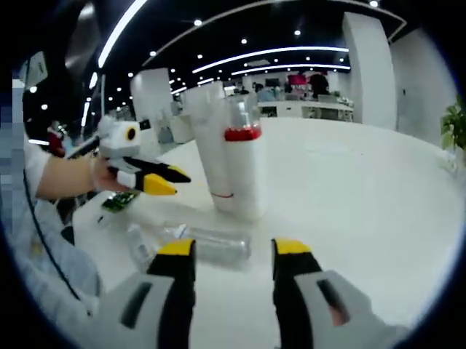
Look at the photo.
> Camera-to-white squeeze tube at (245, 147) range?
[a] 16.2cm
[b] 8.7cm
a
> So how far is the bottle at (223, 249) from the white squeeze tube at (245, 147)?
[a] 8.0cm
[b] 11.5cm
b
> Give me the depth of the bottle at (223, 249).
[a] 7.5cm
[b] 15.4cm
b
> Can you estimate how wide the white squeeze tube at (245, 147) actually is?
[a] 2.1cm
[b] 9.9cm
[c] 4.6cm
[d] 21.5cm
c
